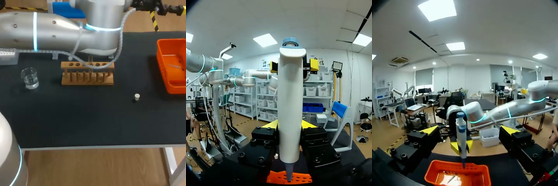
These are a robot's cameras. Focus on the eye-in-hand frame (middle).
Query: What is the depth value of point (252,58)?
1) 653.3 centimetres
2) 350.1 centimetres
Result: 2
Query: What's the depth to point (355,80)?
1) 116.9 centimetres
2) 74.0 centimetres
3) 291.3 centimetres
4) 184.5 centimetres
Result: 4
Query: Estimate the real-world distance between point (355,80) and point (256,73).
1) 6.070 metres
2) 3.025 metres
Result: 2
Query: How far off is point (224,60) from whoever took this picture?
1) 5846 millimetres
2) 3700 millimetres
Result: 2
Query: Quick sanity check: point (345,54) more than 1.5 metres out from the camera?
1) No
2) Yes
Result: 2
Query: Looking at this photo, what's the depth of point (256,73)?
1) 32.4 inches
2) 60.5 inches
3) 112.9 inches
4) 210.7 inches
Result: 1
